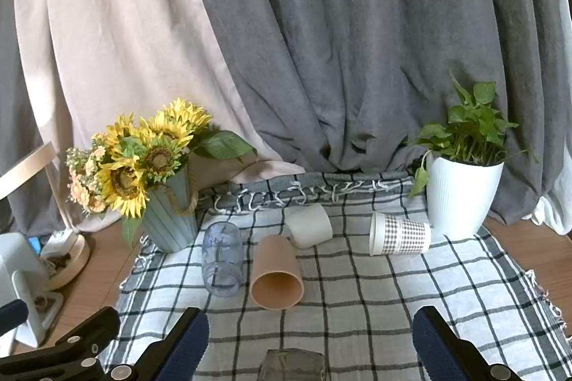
grip width for the checked paper cup at pixel (x=399, y=233) = 60 mm
line length the white cup at pixel (x=309, y=226) to the checked paper cup at pixel (x=399, y=233) = 145 mm
the white cup at pixel (x=309, y=226) est. width = 71 mm
depth at the white cup at pixel (x=309, y=226) = 493 mm
3D dist the checked cloth at pixel (x=404, y=294) to the white plant pot at pixel (x=461, y=191) = 188 mm
